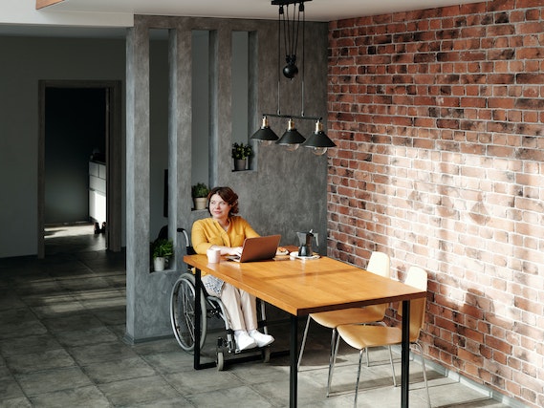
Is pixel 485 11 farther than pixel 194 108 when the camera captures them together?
No

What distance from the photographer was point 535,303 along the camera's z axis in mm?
4859

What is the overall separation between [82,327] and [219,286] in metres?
1.67

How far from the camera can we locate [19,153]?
977cm

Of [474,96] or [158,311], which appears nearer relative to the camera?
[474,96]

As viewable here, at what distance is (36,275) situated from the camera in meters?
8.83

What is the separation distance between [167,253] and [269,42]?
1.84 m

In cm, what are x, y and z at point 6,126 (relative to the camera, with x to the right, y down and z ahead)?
(-305, -89, 966)

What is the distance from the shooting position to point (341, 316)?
18.0ft

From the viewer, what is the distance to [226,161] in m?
6.57

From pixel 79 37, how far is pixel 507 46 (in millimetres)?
5967

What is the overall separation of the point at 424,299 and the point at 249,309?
1.32m

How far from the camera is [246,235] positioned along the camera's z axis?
20.2ft

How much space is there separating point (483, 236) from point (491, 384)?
3.07 ft

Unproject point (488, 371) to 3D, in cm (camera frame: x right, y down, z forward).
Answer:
(137, 106, 528)

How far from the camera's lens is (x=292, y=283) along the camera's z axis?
5112 millimetres

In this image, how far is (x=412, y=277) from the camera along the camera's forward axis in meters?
5.33

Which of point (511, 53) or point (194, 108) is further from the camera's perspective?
point (194, 108)

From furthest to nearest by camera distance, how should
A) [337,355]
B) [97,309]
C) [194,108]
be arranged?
[194,108], [97,309], [337,355]

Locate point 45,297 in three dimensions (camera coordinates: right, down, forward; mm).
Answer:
(-2122, 878, 7868)

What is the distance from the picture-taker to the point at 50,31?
321 inches

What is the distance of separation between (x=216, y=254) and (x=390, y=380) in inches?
56.8

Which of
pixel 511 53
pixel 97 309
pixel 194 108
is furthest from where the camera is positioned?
pixel 194 108
